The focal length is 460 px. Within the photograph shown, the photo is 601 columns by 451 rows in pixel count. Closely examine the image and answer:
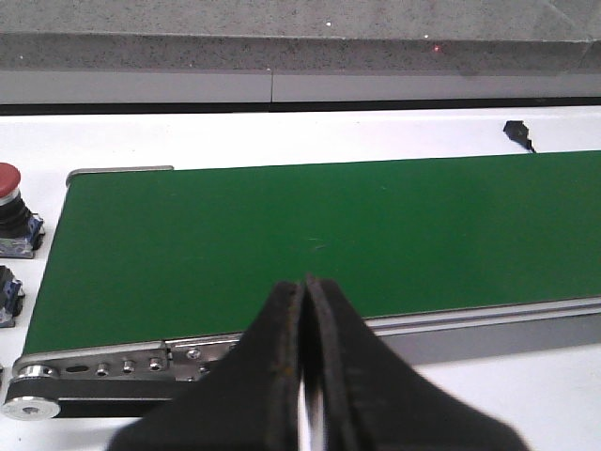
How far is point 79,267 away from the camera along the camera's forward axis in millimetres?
301

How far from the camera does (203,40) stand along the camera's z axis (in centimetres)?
48.6

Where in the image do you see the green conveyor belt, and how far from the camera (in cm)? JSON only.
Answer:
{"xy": [310, 236], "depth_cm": 33.6}

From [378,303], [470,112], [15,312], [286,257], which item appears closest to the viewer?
[378,303]

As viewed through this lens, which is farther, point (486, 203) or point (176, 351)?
point (486, 203)

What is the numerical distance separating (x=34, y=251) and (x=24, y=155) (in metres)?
0.13

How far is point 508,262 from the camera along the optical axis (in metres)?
0.33

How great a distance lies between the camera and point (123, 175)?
36.3 centimetres

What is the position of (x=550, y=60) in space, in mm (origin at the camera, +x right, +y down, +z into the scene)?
(296, -173, 555)

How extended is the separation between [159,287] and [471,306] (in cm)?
20.2

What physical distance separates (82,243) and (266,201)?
0.431 ft

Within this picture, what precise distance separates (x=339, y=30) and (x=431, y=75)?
12.8cm

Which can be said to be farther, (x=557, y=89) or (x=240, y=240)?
(x=557, y=89)

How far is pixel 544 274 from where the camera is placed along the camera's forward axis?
327 millimetres

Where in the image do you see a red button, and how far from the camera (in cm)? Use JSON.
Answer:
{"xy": [10, 201], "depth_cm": 34.9}

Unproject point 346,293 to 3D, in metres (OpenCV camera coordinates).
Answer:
(0.029, 0.057, 0.303)

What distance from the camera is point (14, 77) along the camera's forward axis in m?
0.49

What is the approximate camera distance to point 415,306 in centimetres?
30.0

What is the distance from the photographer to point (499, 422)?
0.06 meters
